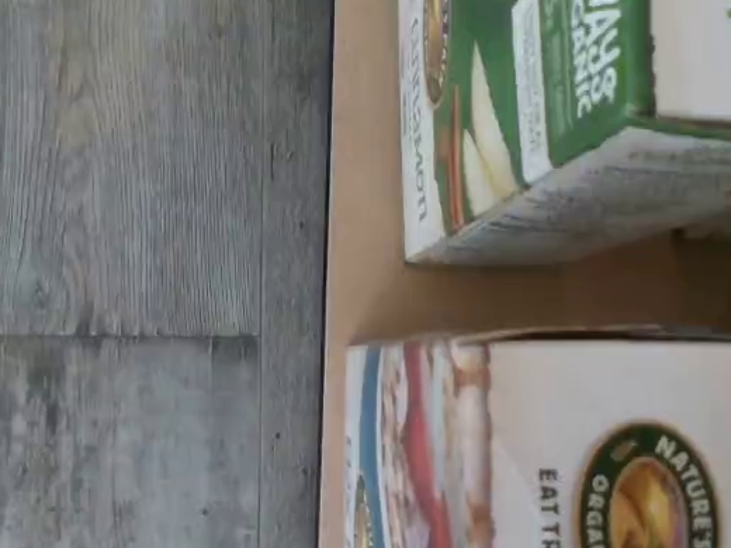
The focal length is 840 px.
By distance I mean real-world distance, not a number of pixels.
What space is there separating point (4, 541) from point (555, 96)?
331 mm

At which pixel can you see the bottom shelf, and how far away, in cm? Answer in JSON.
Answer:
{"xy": [364, 162], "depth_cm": 33.1}

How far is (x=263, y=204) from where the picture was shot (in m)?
0.405

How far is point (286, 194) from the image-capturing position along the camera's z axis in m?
0.407

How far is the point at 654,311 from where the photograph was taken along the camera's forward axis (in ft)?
1.088

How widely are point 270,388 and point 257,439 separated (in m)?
0.024

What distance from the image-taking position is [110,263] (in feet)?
1.298

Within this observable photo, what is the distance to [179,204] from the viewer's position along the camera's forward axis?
0.402 m

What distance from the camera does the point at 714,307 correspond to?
0.334 m

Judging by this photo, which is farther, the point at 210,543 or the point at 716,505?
the point at 210,543

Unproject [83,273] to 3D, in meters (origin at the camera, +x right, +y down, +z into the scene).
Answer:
(-0.130, 0.000, 0.394)

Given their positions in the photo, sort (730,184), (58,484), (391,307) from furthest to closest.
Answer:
(58,484)
(391,307)
(730,184)

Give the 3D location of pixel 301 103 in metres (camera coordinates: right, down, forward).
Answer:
(-0.031, -0.082, 0.413)

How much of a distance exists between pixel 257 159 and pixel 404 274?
0.389 feet

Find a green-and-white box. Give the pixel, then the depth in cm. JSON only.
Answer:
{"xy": [530, 90], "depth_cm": 17.0}

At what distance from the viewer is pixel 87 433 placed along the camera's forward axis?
386mm

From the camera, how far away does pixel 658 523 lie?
0.123 meters

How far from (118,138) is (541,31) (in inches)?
11.14

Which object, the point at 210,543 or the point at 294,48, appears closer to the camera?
the point at 210,543
